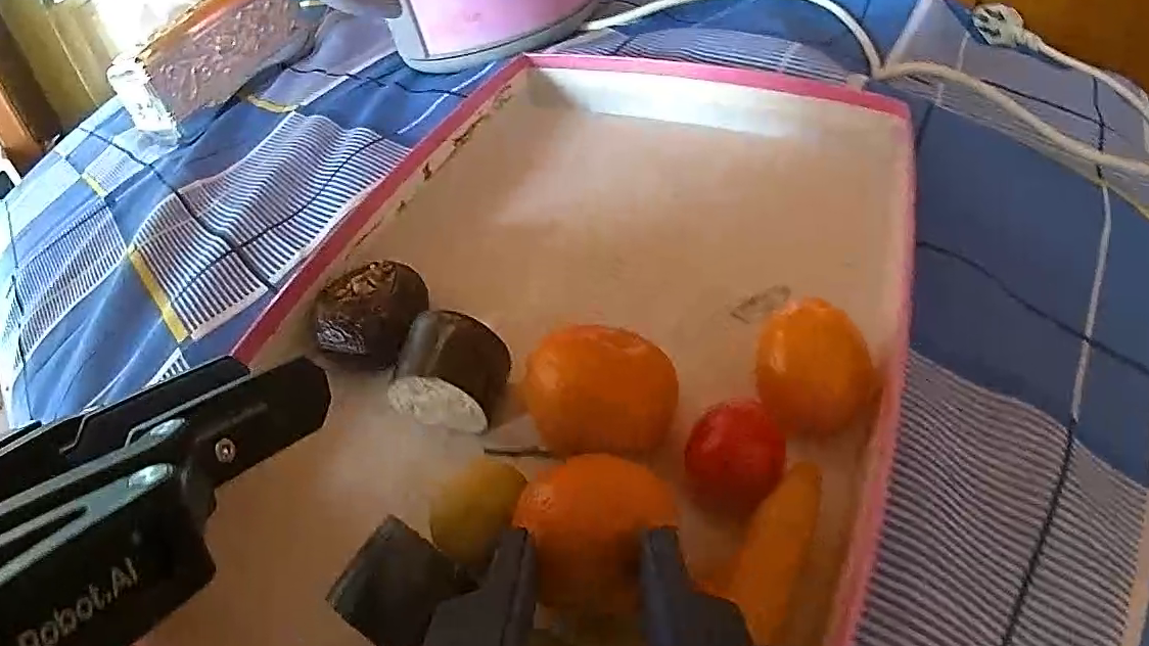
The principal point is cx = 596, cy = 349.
position of the carrot wrt camera, x right, y down, z forward, units cm? (4.1, 3.7, 13.1)
Camera-frame coordinates of the yellow-green kiwi (x right, y down, z forward), in cm? (-2.5, 3.0, 14.3)
